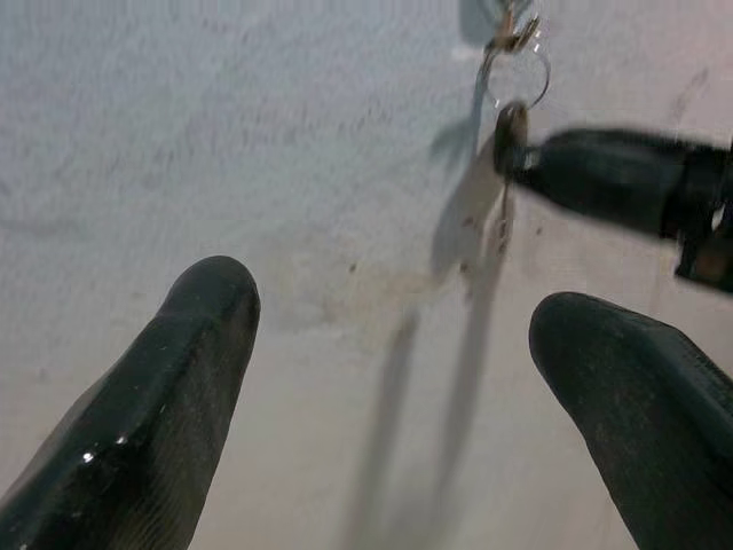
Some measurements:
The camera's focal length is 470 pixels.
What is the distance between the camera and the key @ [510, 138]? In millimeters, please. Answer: 226 mm
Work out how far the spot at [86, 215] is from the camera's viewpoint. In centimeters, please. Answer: 17 cm
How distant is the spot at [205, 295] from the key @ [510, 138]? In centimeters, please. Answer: 19 cm
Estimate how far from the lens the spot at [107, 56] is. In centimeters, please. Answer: 15 cm
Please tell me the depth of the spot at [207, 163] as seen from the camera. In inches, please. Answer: 7 in
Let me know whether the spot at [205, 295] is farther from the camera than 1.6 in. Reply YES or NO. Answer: YES
